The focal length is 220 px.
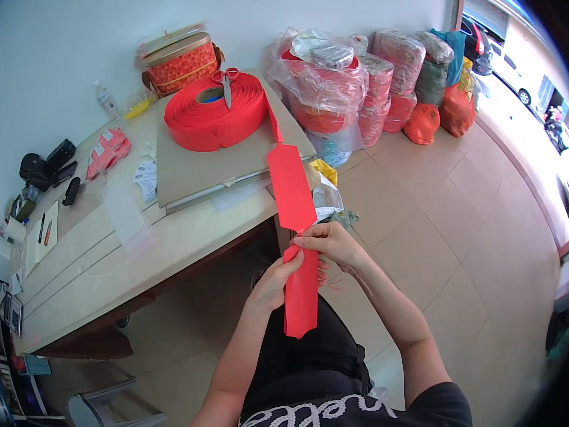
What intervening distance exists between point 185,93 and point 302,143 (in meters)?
0.33

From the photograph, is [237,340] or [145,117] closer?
[237,340]

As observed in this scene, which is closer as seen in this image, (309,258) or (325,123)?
(309,258)

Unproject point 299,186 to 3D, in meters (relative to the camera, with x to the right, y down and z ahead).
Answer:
(0.027, -0.047, 0.381)

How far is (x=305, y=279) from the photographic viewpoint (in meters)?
0.35

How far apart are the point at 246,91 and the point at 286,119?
11.8cm

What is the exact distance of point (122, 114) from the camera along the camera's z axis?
62.1 cm

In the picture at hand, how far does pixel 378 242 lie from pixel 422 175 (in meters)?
0.67

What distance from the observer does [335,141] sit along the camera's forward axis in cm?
104.4

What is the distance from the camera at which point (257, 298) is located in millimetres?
324

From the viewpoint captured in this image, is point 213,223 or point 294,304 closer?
point 294,304

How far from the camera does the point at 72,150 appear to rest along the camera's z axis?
59.5 centimetres

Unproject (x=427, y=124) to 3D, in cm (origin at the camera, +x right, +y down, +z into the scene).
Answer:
(123.7, -73.3, 145.2)

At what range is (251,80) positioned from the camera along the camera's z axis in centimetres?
47.6

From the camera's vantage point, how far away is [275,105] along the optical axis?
523 mm

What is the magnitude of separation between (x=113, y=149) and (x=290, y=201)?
2.025 feet

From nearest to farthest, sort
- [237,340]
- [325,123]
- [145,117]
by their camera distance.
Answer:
[237,340] < [145,117] < [325,123]

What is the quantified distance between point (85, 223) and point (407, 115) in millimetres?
2012

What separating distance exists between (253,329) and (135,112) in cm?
82.4

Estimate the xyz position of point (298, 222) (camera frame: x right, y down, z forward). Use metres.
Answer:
(0.023, 0.014, 0.361)

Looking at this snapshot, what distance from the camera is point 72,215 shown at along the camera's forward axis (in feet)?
1.42

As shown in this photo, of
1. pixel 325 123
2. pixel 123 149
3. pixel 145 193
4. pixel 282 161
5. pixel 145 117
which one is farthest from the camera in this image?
pixel 325 123

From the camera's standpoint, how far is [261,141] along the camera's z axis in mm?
458
